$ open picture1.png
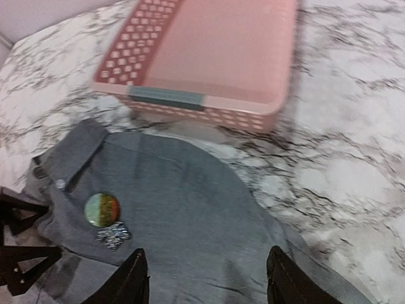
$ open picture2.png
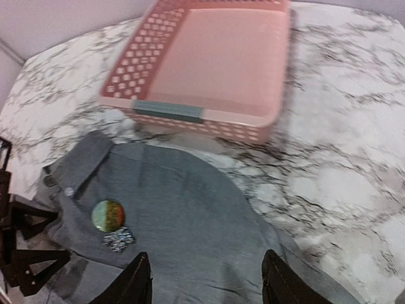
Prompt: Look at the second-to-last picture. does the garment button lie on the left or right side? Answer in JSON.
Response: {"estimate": "left"}

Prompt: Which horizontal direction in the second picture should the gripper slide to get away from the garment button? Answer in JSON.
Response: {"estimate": "right"}

